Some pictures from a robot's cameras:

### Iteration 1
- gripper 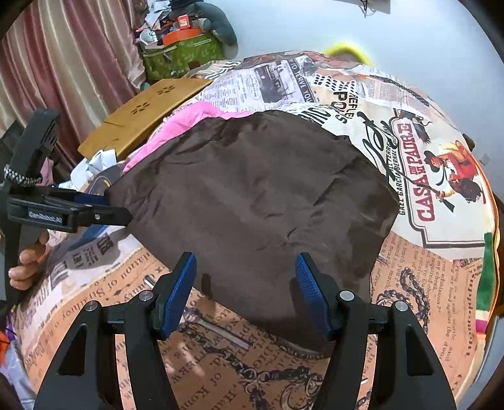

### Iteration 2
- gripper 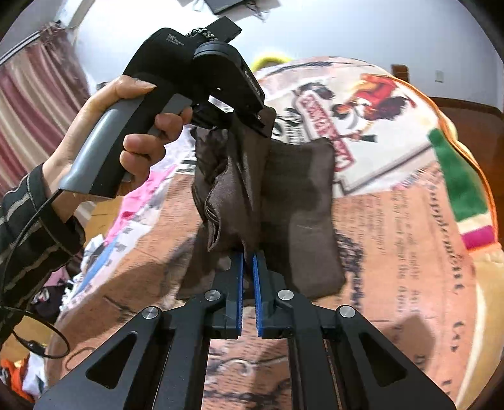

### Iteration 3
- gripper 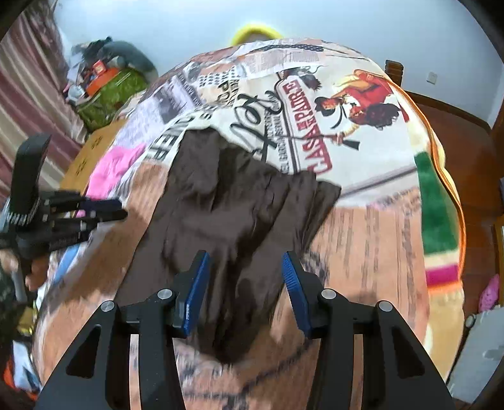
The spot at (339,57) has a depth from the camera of 34.6 cm.
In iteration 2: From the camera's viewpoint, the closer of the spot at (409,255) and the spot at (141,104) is the spot at (141,104).
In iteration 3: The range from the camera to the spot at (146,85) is 131.7 cm.
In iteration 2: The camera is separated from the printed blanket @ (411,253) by 12.9 cm.
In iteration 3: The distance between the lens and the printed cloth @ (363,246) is 18.7 cm.
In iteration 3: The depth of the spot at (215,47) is 104.5 cm.
